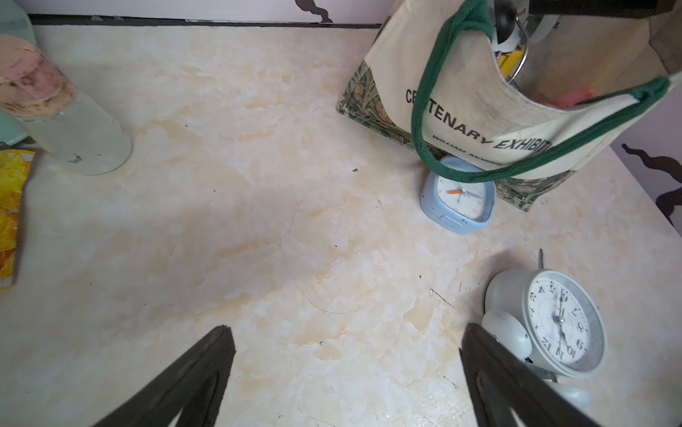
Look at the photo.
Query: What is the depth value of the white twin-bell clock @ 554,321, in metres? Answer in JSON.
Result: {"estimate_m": 0.273}
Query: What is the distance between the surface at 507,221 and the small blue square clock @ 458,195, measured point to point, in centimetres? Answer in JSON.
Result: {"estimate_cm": 10.8}
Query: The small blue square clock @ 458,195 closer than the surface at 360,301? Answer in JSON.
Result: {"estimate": false}
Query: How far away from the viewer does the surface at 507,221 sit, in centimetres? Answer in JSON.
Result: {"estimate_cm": 36.5}
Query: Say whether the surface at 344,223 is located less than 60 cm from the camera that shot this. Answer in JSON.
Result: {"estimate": true}
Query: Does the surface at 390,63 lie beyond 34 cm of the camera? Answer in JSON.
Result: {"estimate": false}
